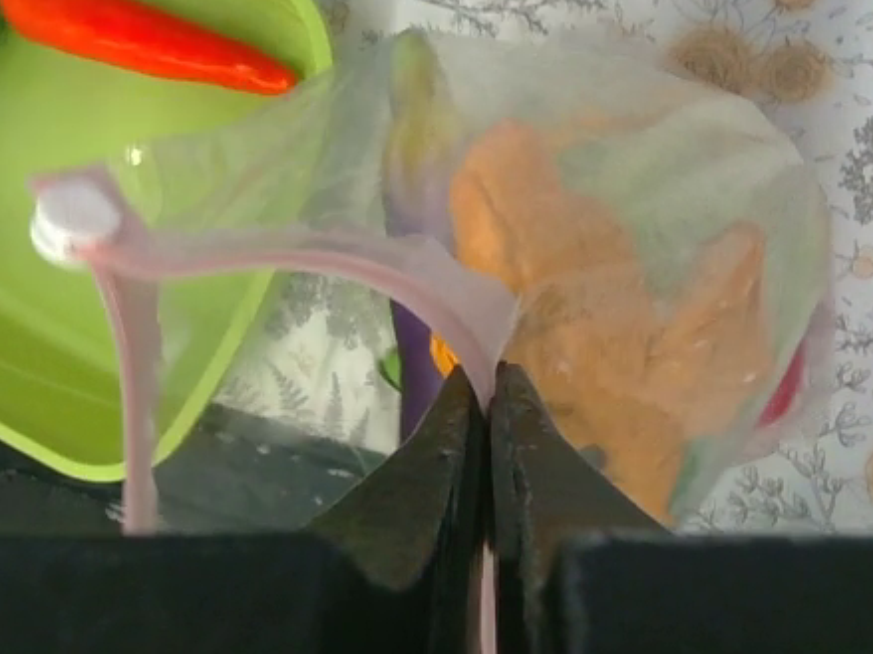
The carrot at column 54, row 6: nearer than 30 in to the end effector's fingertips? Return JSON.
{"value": true}
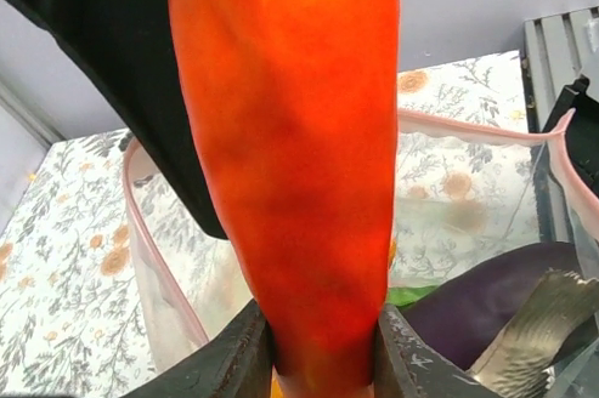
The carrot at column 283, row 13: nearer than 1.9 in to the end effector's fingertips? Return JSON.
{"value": false}
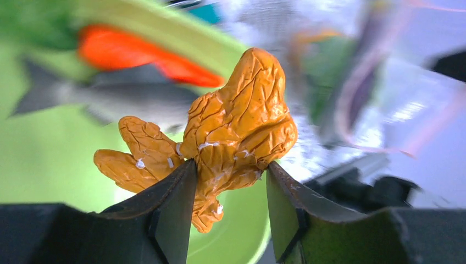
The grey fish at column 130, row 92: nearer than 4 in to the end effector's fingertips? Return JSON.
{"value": false}
